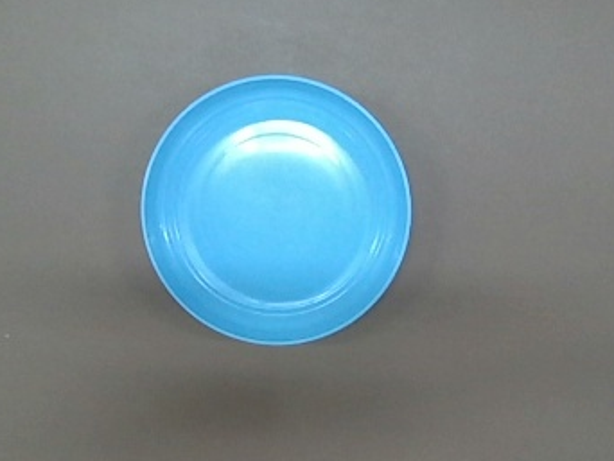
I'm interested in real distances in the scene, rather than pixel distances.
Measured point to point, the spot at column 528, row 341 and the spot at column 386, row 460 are 14.9cm apart.
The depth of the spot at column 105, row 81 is 52.2cm.
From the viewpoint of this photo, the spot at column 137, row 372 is 54.6cm away.
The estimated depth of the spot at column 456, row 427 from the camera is 55.7cm.
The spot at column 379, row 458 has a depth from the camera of 55.8cm.
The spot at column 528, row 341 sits 55.0cm from the camera.
